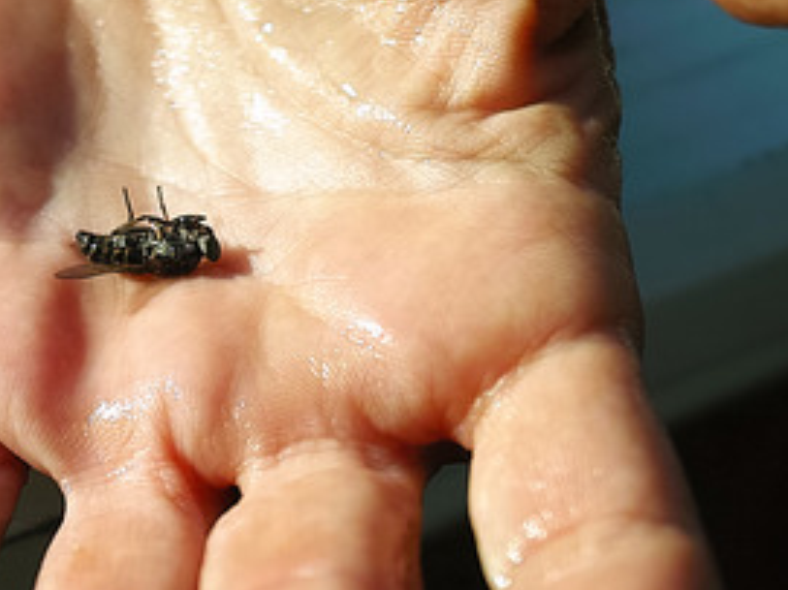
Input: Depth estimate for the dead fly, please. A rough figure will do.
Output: 25 cm
